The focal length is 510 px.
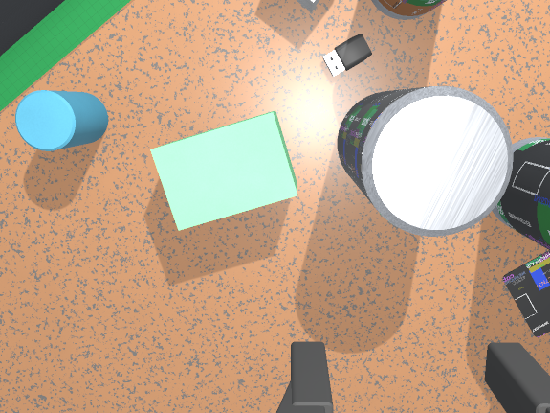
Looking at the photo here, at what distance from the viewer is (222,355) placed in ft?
1.213

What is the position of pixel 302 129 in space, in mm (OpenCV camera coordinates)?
(18, -51, 336)

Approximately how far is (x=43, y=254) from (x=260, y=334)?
16.2 centimetres

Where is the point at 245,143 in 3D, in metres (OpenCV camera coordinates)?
(-0.016, -0.035, 0.279)

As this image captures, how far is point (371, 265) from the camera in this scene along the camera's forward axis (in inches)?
13.91

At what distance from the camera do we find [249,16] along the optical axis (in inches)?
12.68

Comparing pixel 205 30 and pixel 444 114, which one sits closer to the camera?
pixel 444 114

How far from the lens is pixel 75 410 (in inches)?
15.02

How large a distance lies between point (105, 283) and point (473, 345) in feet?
0.868

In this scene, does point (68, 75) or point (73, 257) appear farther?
point (73, 257)

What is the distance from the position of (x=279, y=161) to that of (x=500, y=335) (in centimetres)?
21.3

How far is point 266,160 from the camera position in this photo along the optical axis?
0.921 ft

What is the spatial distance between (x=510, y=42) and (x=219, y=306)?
0.261m

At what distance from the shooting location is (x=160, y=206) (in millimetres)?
349

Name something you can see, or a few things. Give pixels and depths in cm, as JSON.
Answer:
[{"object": "block", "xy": [226, 171], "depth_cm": 28.2}, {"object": "cylinder", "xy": [60, 119], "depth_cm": 28.4}, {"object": "plug", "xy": [347, 55], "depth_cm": 31.7}, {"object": "can", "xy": [428, 157], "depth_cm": 21.6}]

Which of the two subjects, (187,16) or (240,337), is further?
(240,337)

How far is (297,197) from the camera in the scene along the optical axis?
34.5 cm

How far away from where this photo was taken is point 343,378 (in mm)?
371
